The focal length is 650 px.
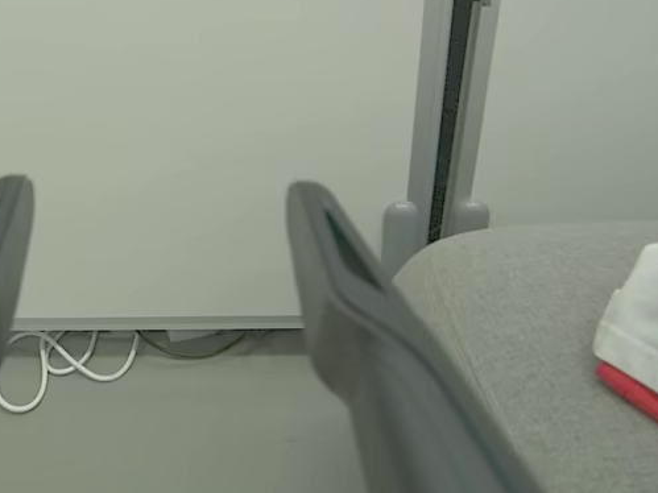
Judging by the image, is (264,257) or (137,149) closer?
(137,149)

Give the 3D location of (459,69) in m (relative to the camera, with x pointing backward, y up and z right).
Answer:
(-0.764, 0.200, 0.143)

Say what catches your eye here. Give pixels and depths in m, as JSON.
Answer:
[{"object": "seat", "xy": [591, 488], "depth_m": 0.331}]

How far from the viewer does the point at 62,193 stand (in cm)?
74.4

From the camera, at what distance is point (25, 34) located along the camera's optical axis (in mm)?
641

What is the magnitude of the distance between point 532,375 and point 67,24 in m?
0.553

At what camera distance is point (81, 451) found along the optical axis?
2.471ft

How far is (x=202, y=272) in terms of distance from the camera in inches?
32.72

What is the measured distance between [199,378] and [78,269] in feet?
0.727

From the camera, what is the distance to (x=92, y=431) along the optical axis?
779 mm

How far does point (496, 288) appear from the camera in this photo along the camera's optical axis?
0.470m

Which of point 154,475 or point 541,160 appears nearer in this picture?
point 154,475

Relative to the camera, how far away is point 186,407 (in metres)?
0.834

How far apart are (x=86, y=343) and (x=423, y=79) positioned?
1.922 feet

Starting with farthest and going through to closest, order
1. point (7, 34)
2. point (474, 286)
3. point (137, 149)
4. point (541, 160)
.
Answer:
point (541, 160) → point (137, 149) → point (7, 34) → point (474, 286)

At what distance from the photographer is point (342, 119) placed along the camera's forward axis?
75.5 centimetres

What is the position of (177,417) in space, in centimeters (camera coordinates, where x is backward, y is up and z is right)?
(-82.0, -21.5, -19.1)

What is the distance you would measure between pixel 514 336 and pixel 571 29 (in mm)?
455
